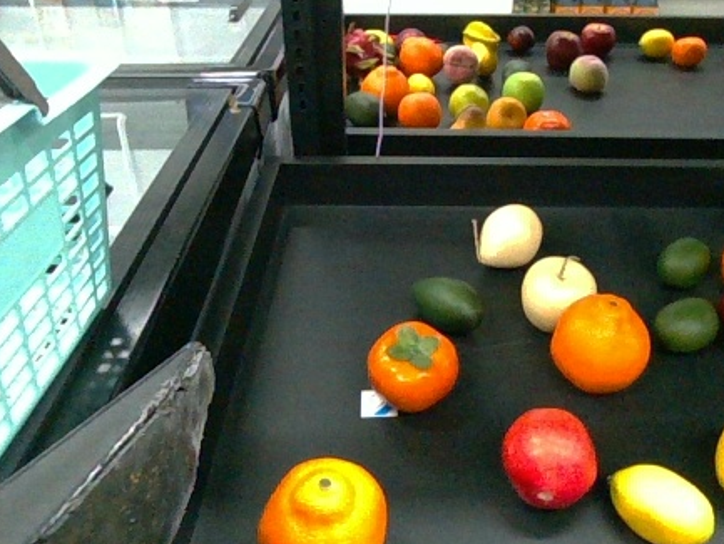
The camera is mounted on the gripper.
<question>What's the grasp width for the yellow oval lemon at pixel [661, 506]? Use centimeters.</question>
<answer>6 cm</answer>
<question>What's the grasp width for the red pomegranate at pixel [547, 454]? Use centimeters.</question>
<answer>8 cm</answer>
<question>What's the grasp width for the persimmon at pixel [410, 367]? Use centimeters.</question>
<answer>9 cm</answer>
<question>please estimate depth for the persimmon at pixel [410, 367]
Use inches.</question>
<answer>25 in from the camera.</answer>
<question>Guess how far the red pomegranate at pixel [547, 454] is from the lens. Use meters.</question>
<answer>The camera is 0.54 m from the red pomegranate at pixel [547, 454].</answer>
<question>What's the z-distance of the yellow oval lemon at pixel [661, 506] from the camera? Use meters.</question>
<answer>Estimated at 0.53 m.</answer>
